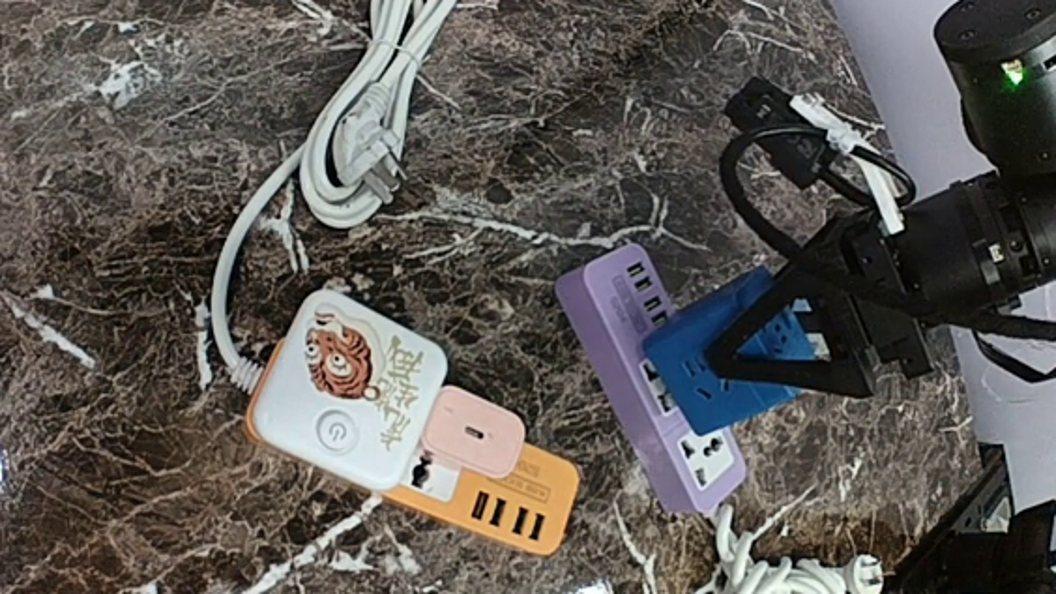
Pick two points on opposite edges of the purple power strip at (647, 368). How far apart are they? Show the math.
Actual size ≈ 15.9 cm
Endpoints: (595, 261), (716, 507)
Apparent size = √((716 - 595)² + (507 - 261)²) = 274 px
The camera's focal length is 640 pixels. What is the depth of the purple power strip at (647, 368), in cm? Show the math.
Distance from the camera = focal length × actual size / apparent size = 640 × 15.9 / 274 = 37.1 cm
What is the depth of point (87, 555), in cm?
20.4
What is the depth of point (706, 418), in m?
0.319
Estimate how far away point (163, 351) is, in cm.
24.5
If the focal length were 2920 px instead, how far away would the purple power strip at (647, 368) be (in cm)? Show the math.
Distance from the camera = focal length × actual size / apparent size = 2920 × 15.9 / 274 = 169.4 cm
